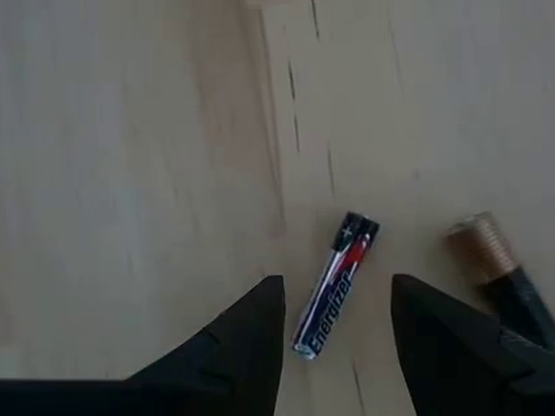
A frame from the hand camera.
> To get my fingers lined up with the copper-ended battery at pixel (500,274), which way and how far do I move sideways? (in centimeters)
From here, 4.6 cm right.
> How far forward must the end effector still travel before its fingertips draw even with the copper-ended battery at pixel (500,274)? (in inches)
Roughly 0.3 in ahead of the tips.
